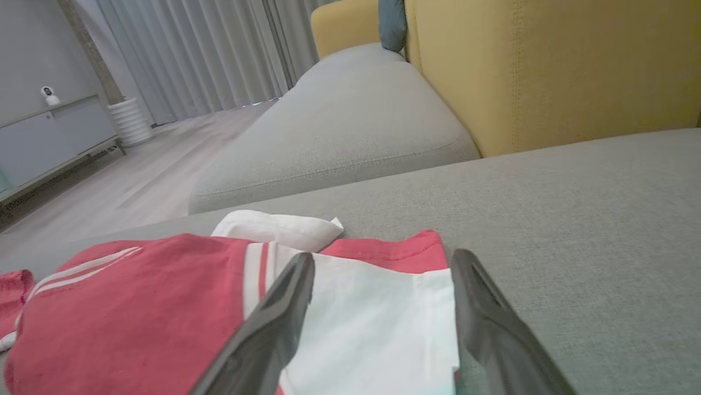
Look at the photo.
Question: Distance of pixel [516, 109] from the lens?
Answer: 49.8 cm

Question: Distance, pixel [516, 109] to pixel [213, 66]?
Answer: 376.1 cm

Question: Please report the distance between the lens and pixel [147, 292].
Answer: 17.8 cm

